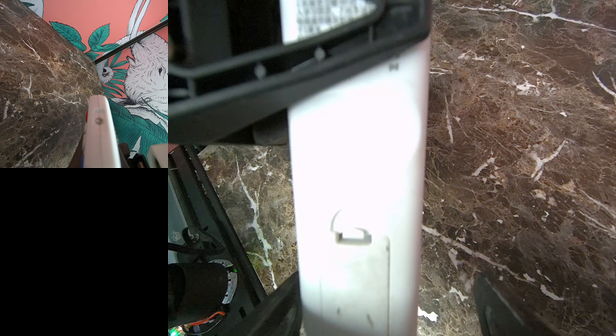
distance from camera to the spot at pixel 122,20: 25.0 inches.
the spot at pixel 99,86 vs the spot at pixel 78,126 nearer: The spot at pixel 78,126.
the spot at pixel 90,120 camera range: 2.6 inches.
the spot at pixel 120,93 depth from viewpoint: 32.9 inches.
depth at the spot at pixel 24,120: 10.5 inches.
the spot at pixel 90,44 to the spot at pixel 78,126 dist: 22.9 inches.
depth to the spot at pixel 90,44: 30.4 inches.
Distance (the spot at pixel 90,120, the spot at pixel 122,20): 29.9 inches.
